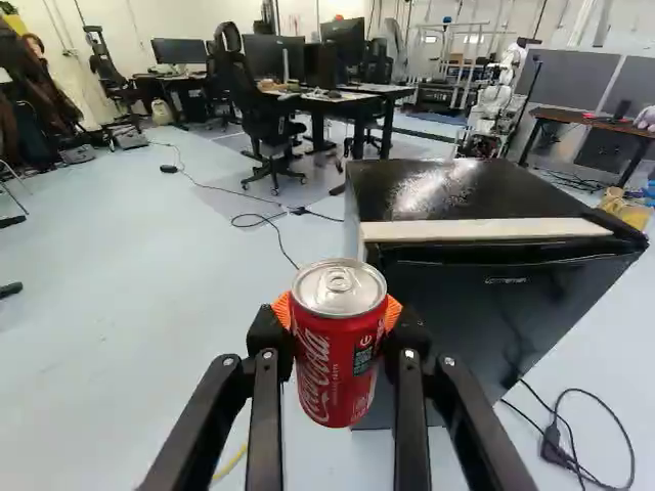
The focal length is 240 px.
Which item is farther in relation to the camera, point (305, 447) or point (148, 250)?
point (148, 250)

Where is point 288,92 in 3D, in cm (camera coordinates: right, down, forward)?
(-40.6, -136.3, 202.0)

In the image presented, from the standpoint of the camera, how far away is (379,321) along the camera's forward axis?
0.126 meters

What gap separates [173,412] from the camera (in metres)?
0.883

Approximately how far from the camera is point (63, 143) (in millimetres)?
2843

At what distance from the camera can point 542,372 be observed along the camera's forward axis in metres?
1.033

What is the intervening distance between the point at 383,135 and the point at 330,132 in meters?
1.771

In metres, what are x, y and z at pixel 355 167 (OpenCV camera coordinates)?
(0.050, -0.238, 0.654)

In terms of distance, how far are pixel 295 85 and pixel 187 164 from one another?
63.70 inches

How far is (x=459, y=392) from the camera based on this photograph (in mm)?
106

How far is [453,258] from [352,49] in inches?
101.05

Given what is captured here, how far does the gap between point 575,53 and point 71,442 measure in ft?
14.954

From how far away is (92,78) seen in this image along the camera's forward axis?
3.976m

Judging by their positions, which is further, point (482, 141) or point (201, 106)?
point (201, 106)

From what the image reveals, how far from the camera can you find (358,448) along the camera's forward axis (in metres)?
0.817

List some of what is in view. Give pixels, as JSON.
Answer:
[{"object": "red-and-silver metal drink can", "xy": [338, 353]}]

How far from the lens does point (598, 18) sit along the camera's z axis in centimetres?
240.5

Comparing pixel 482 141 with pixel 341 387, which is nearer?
pixel 341 387
